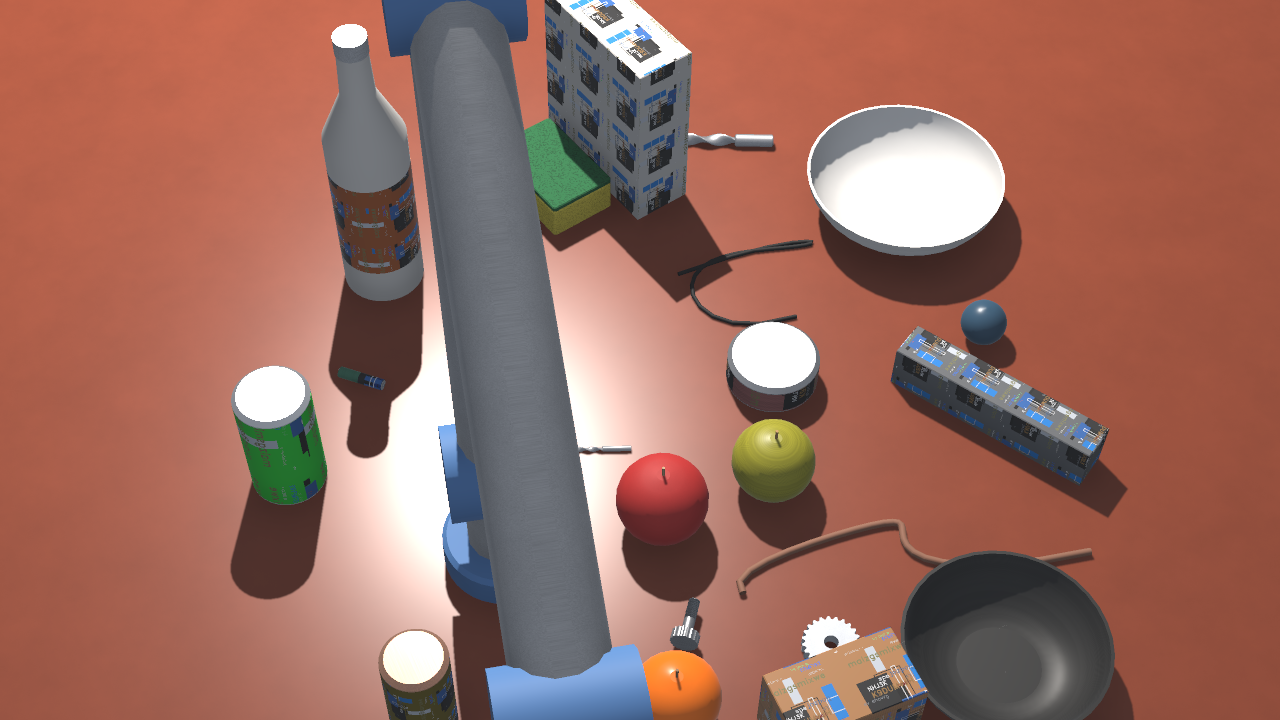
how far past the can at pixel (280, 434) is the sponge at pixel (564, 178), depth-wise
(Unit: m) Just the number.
0.28
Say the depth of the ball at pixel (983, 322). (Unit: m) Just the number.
1.68
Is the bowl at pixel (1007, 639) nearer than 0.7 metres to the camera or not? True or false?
False.
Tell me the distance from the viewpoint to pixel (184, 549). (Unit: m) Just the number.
1.56
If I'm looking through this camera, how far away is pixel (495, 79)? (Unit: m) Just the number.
1.10
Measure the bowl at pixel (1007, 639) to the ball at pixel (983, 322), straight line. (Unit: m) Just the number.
0.32
